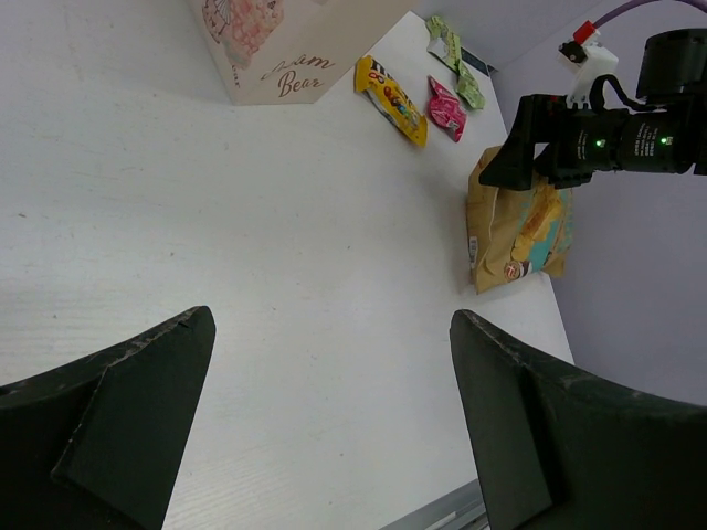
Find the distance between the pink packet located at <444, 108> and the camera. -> 26 in
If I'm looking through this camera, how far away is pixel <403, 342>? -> 18 in
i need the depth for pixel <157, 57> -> 14 in
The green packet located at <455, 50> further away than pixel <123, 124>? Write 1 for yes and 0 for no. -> 1
